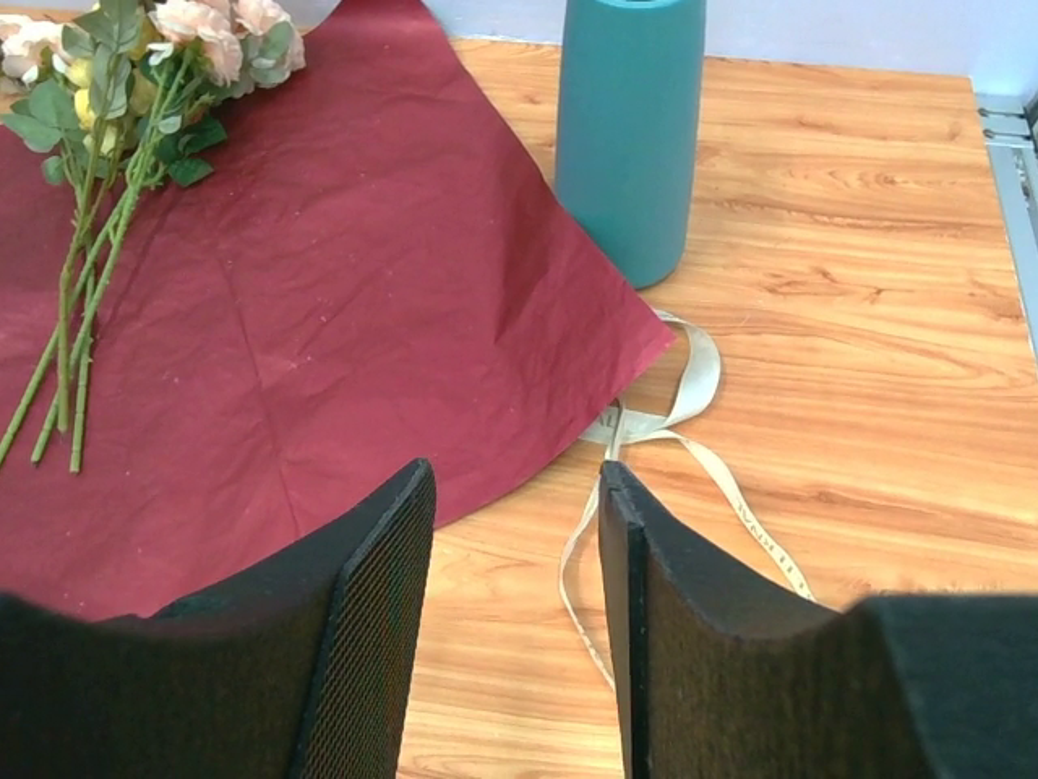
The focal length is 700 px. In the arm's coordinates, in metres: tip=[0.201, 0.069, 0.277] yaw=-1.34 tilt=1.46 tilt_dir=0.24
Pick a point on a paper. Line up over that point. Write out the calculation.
Paper: pixel (372, 315)
Going straight down, the gripper lands at: (551, 701)
Gap right in the image ≈ -0.131 m
Gap up in the image ≈ 0.258 m
Image right, in the arm's axes = (cos(yaw), sin(yaw)) = (cos(-1.34), sin(-1.34)) = (0.229, -0.973)
Image up, in the arm's axes = (-sin(yaw), cos(yaw)) = (0.973, 0.229)
Move = gap right × image right + gap up × image up = -0.131 × (0.229, -0.973) + 0.258 × (0.973, 0.229) = (0.221, 0.187) m
New position = tip + move = (0.201, 0.069) + (0.221, 0.187) = (0.422, 0.256) m
Distance to move = √(0.221² + 0.187²) = 0.289 m
Already lined up (within 0.02 m)? 0.289 ≥ 0.02, so no
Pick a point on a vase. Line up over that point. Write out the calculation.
Vase: pixel (634, 39)
Going straight down, the gripper lands at: (551, 701)
Gap right in the image ≈ 0.047 m
Gap up in the image ≈ 0.275 m
Image right, in the arm's axes = (cos(yaw), sin(yaw)) = (cos(-1.34), sin(-1.34)) = (0.229, -0.973)
Image up, in the arm's axes = (-sin(yaw), cos(yaw)) = (0.973, 0.229)
Move = gap right × image right + gap up × image up = 0.047 × (0.229, -0.973) + 0.275 × (0.973, 0.229) = (0.278, 0.017) m
New position = tip + move = (0.201, 0.069) + (0.278, 0.017) = (0.479, 0.086) m
Distance to move = √(0.278² + 0.017²) = 0.279 m
Already lined up (within 0.02 m)? 0.279 ≥ 0.02, so no
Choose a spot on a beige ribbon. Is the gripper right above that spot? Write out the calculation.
Beige ribbon: pixel (625, 426)
Going straight down, the gripper lands at: (551, 701)
Gap right in the image ≈ 0.047 m
Gap up in the image ≈ 0.166 m
Image right, in the arm's axes = (cos(yaw), sin(yaw)) = (cos(-1.34), sin(-1.34)) = (0.229, -0.973)
Image up, in the arm's axes = (-sin(yaw), cos(yaw)) = (0.973, 0.229)
Move = gap right × image right + gap up × image up = 0.047 × (0.229, -0.973) + 0.166 × (0.973, 0.229) = (0.172, -0.008) m
New position = tip + move = (0.201, 0.069) + (0.172, -0.008) = (0.373, 0.061) m
Distance to move = √(0.172² + (-0.008)²) = 0.172 m
Lined up (within 0.02 m)? 0.172 ≥ 0.02, so no
